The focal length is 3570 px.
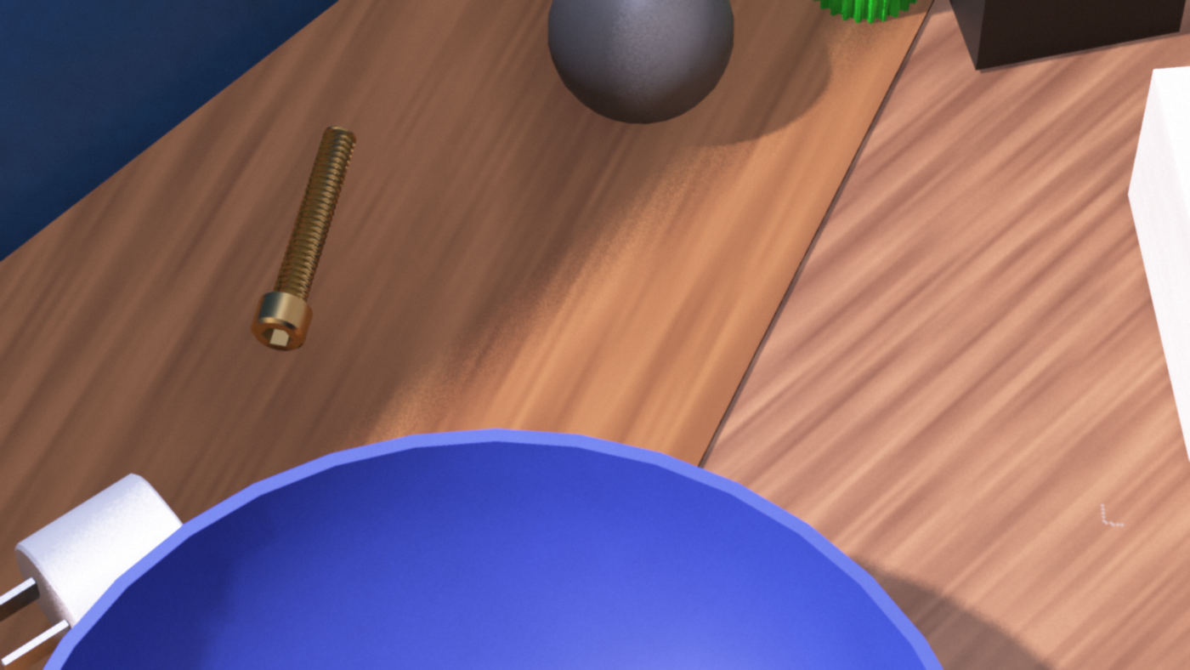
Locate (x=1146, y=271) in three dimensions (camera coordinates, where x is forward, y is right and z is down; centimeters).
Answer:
(80.6, 12.4, -1.4)

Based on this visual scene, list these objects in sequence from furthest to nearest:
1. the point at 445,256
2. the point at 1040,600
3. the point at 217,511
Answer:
the point at 445,256 → the point at 1040,600 → the point at 217,511

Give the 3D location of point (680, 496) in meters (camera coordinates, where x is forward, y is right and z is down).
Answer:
(0.718, 0.017, 0.032)

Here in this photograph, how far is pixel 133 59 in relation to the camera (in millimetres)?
799

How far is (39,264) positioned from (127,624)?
13.1 cm

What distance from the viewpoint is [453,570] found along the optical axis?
0.733 meters

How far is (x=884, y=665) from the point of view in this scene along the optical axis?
702 millimetres

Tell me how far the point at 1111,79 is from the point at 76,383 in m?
0.251

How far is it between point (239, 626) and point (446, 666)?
0.146 ft

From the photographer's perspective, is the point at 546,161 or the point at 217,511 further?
the point at 546,161

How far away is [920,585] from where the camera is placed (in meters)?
0.762

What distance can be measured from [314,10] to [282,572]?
174 millimetres

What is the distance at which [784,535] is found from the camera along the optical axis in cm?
71.0

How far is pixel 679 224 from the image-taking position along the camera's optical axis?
32.00 inches

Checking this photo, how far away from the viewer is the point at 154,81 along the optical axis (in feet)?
2.659

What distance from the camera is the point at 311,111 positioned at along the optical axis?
83.1cm

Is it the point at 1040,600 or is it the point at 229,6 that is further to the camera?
the point at 229,6
